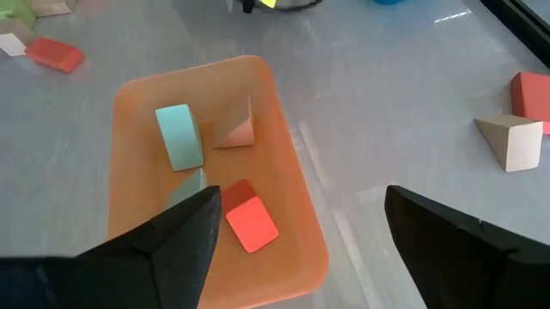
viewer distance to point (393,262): 8.4 inches.
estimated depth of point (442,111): 11.0 inches.
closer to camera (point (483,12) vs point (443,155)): Point (443,155).
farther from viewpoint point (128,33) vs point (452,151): Point (128,33).
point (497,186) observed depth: 9.4 inches.
